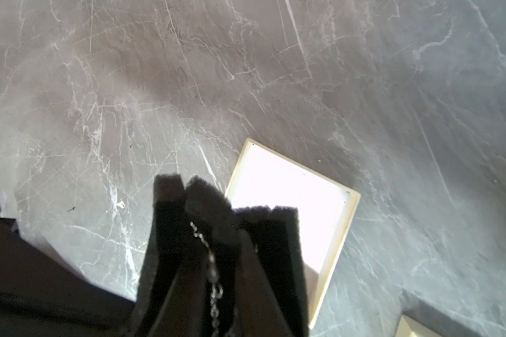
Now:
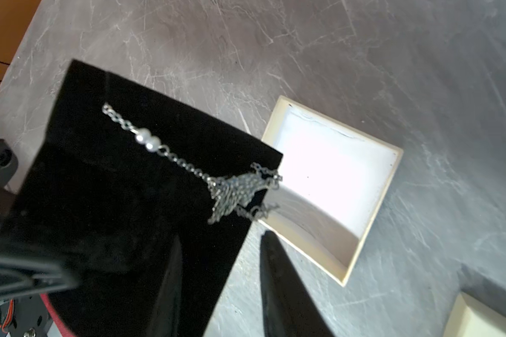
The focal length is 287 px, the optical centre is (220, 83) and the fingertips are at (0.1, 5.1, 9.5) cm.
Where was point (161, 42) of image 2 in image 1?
[110, 68]
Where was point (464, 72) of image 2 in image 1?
[401, 118]
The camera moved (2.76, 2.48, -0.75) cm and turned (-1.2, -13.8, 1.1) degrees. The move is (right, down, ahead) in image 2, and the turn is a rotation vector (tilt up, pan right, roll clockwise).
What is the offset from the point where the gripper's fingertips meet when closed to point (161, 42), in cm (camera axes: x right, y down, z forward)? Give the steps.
Match in image 1: (110, 68)
Lens distortion: small
Without the rotation = (110, 68) rotated by (1.2, 13.8, -1.1) degrees = (184, 64)
Parallax in x = 184 - 161 = 23 px
Pixels from centre = 184 - 220 = -36 px
Depth = (focal length * move right - pixels from centre * move ahead) / parallax = (287 * 2.76 - (-36) * (-0.75)) / 23 = (792.12 - 27) / 23 = 765.12 / 23 = 33.3 cm
Right of the camera: about -6.8 cm
Down from the camera: about -4.5 cm
Offset = (right, down, depth) - fingertips = (-6.8, -4.5, 33.3) - (0.1, 5.1, 9.5) = (-6.9, -9.6, 23.8) cm
If I closed now, would that point be between the fingertips? no
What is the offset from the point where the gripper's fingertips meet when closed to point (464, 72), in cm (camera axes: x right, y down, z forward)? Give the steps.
Match in image 1: (401, 118)
Lens distortion: small
Without the rotation = (401, 118) rotated by (1.2, 13.8, -1.1) degrees = (518, 114)
Parallax in x = 518 - 464 = 54 px
Pixels from centre = 518 - 220 = 298 px
Depth = (focal length * move right - pixels from centre * move ahead) / parallax = (287 * 2.76 - 298 * (-0.75)) / 54 = (792.12 - (-223.5)) / 54 = 1015.62 / 54 = 18.8 cm
Right of the camera = (x - centre x) * depth / focal length = (464 - 220) * 18.8 / 287 = 16.0 cm
Down from the camera = (y - centre y) * depth / focal length = (72 - 83) * 18.8 / 287 = -0.7 cm
Offset = (right, down, depth) - fingertips = (16.0, -0.7, 18.8) - (0.1, 5.1, 9.5) = (15.9, -5.8, 9.3) cm
If I closed now, would that point be between the fingertips? no
